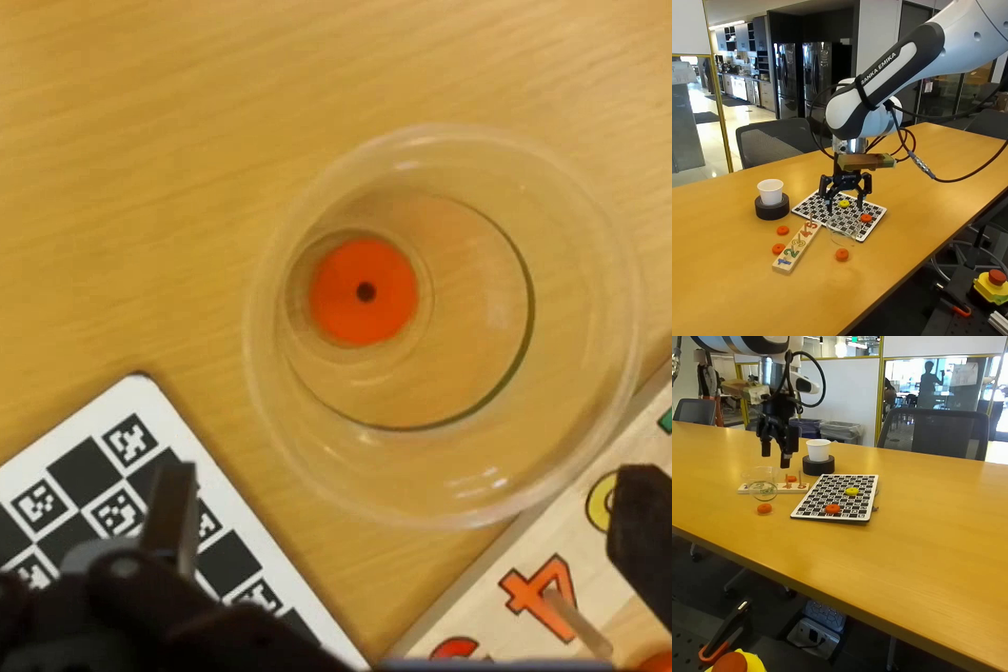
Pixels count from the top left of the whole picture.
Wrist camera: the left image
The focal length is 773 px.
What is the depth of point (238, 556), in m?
0.289
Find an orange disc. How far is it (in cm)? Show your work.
Pixel: (364, 318)
Endpoints: (307, 309), (415, 273)
Apparent size = √((415 − 307)² + (309 − 273)²) = 114 px
Physical size ≈ 4.1 cm
Depth = focal length × physical size ÷ apparent size = 773 × 4.1 ÷ 114 = 27.8 cm
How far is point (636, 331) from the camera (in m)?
0.294
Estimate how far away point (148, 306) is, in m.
0.277
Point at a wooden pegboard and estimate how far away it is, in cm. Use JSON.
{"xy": [642, 448], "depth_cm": 29.1}
